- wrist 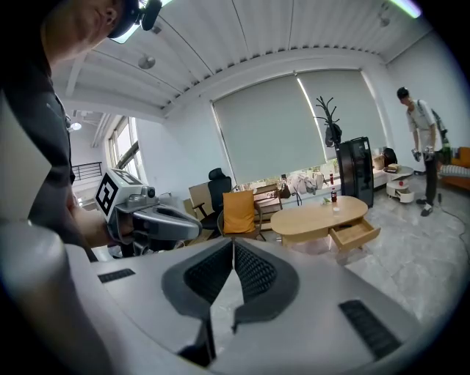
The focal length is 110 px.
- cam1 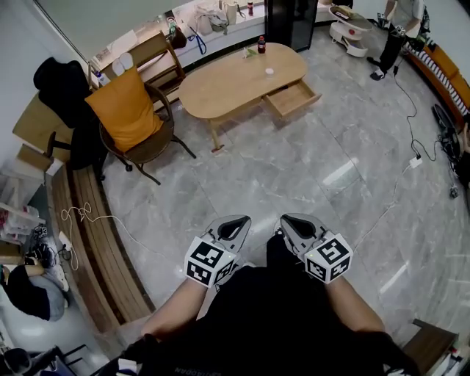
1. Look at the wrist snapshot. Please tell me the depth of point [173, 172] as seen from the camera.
232 cm
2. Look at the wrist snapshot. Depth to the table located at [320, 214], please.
88 cm
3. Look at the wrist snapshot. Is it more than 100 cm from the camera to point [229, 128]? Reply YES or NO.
YES
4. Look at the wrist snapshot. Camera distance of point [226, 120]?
197 cm
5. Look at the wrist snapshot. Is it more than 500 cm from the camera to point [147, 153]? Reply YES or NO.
NO
